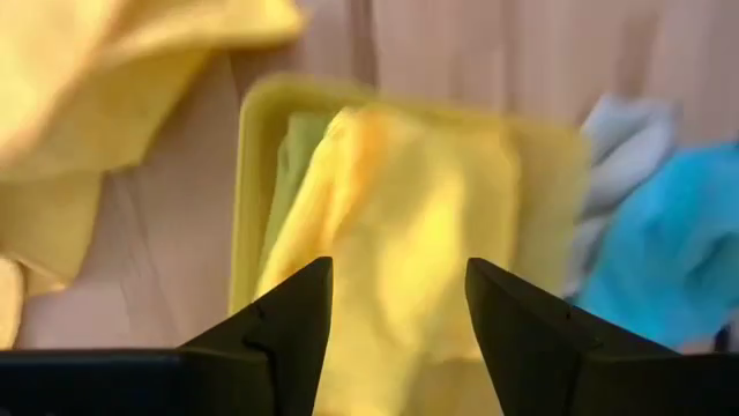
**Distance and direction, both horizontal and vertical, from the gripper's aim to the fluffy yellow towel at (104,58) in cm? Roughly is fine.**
12 cm left, 6 cm up

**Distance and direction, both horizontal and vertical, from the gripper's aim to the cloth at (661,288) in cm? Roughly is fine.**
19 cm right, 8 cm down

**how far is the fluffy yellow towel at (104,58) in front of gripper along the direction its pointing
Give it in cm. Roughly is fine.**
around 6 cm

